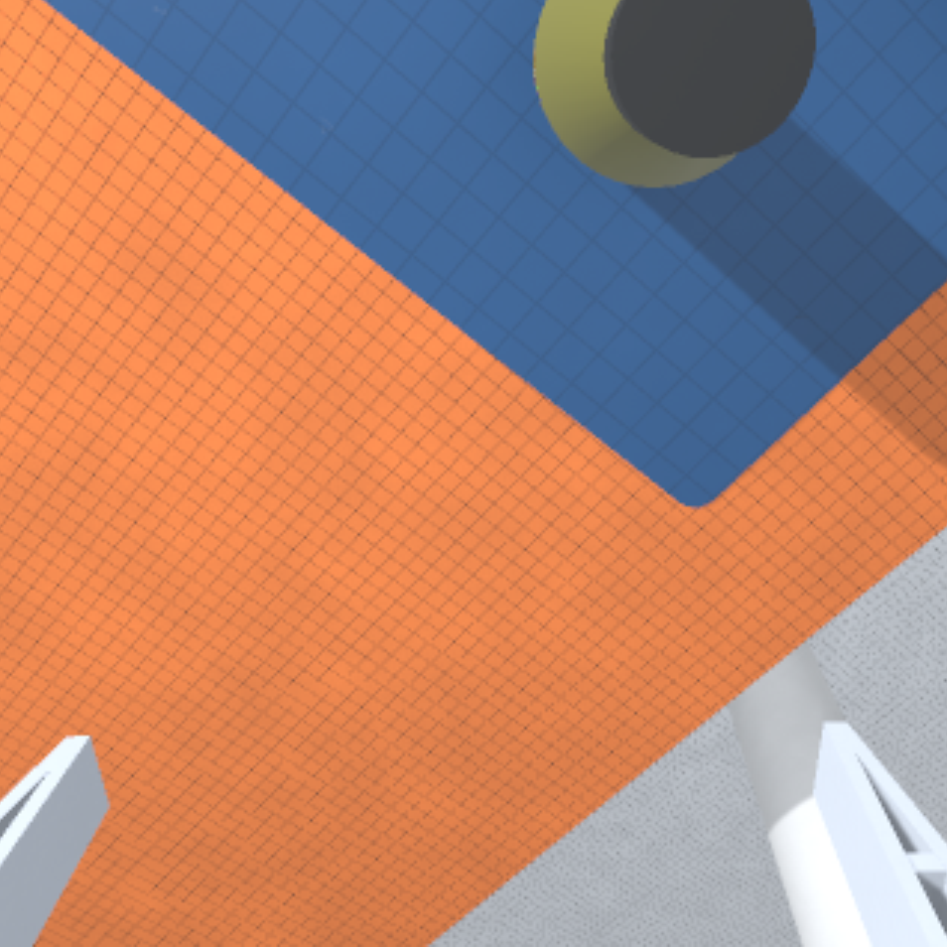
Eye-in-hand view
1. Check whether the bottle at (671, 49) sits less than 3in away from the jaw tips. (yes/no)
no
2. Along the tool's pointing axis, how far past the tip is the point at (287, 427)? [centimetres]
approx. 21.8cm
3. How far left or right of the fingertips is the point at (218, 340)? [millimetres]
112mm left
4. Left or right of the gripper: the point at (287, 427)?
left
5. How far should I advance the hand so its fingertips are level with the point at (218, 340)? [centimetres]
approx. 21.8cm
